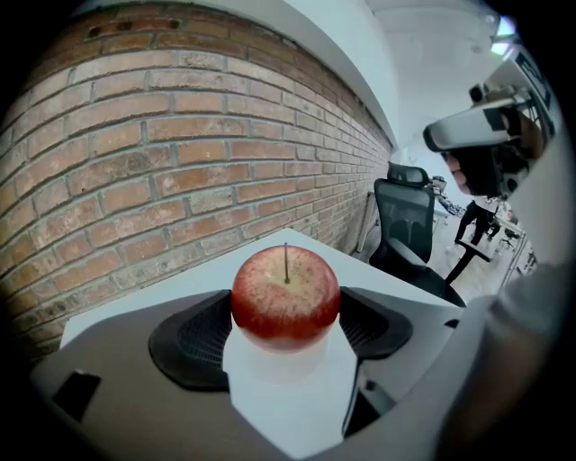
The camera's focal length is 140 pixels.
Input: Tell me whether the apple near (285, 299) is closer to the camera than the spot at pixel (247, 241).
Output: Yes
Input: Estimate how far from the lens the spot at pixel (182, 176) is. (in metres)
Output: About 0.235 m
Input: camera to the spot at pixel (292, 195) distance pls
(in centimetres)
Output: About 49.1 cm
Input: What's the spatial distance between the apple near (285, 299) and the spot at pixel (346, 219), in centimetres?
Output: About 103.5 cm
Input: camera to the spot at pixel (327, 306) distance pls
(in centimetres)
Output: About 6.3 cm
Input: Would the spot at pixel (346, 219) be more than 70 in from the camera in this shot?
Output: No
